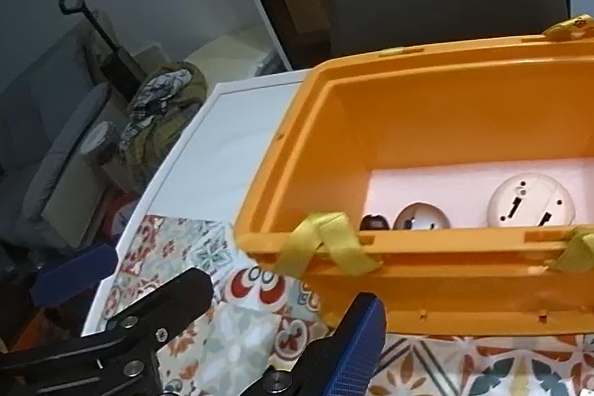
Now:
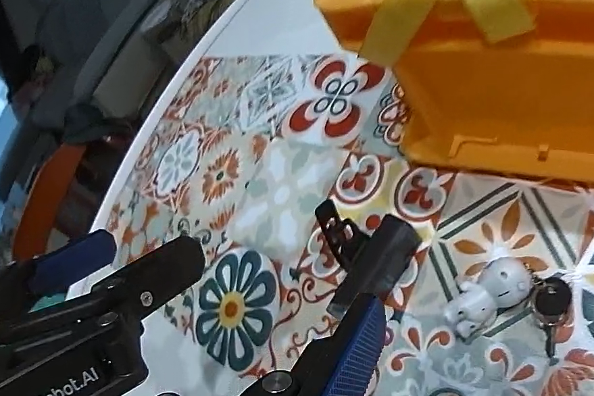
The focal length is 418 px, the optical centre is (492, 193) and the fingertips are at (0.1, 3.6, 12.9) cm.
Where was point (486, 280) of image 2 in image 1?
out of view
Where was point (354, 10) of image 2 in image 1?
[262, 253]
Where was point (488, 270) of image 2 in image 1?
out of view
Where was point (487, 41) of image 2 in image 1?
[352, 274]
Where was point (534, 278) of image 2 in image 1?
out of view
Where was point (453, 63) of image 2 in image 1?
[337, 276]
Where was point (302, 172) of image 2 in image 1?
[247, 333]
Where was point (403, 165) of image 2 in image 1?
[323, 328]
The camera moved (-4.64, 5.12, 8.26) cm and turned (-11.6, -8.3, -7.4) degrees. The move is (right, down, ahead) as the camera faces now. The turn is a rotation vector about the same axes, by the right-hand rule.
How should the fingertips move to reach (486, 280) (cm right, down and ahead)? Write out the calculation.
Same point in image 1: out of view, so can't triangulate
Estimated depth ≈ 22.0 cm
Right of the camera = (x - centre x) × depth / focal length = (486 - 492) × 22.0 / 418 = -0.3 cm
Down from the camera = (y - centre y) × depth / focal length = (280 - 193) × 22.0 / 418 = 4.6 cm
Offset = (right, down, depth) - fingertips = (-0.3, 4.6, 22.0) - (0.1, 3.6, 12.9) = (-0.4, 1.0, 9.1) cm
If I closed now, would that point be between the fingertips? no
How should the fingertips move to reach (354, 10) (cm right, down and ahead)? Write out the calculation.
Same point in image 1: (262, 253)
Lens distortion: too large to triangulate
Estimated depth ≈ 16.1 cm
Right of the camera ≈ -6.0 cm
Down from the camera ≈ -7.9 cm
Offset = (right, down, depth) - fingertips = (-6.0, -7.9, 16.1) - (0.1, 3.6, 12.9) = (-6.1, -11.5, 3.2) cm
If I closed now, would that point be between the fingertips? no
